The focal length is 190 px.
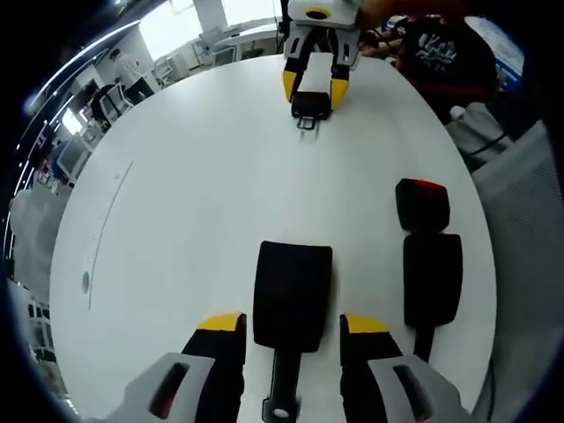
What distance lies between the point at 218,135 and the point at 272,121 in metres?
0.075

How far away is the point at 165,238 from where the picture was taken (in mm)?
167

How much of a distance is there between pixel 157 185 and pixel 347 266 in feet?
0.799

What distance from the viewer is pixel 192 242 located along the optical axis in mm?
162

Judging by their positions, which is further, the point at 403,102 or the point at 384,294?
the point at 403,102

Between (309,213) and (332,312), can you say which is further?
(309,213)

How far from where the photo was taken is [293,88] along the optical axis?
20.6 cm

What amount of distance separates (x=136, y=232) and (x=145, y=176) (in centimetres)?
9.1

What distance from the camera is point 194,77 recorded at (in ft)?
1.285

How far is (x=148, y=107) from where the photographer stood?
35.1cm

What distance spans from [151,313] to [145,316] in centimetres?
1.1

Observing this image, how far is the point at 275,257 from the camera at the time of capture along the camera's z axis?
119 millimetres

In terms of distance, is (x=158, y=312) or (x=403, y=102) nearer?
(x=158, y=312)

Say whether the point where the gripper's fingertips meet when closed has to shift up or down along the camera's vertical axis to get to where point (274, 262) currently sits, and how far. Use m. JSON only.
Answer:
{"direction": "up", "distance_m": 0.033}

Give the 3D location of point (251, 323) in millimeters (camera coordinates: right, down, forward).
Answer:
(-30, 80, 132)

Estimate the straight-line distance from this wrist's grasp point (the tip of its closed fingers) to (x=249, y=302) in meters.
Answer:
0.042

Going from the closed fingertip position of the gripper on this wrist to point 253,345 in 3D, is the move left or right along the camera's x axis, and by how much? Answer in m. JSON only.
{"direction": "left", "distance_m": 0.032}

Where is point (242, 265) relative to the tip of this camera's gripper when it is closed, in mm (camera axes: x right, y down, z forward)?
(-42, -23, 34)

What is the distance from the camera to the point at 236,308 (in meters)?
0.136

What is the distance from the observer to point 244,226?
16.3 centimetres

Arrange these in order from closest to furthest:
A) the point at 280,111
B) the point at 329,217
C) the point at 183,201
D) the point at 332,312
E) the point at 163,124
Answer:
the point at 332,312
the point at 329,217
the point at 183,201
the point at 280,111
the point at 163,124

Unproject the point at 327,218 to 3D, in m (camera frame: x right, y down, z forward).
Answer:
(0.033, -0.004, 0.159)

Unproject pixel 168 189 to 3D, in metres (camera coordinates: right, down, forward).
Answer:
(-0.149, -0.042, 0.193)

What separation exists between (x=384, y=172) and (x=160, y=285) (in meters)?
0.257

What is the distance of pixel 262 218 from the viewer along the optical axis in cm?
16.5

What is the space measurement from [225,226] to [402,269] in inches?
6.39

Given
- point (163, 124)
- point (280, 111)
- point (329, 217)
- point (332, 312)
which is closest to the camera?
point (332, 312)
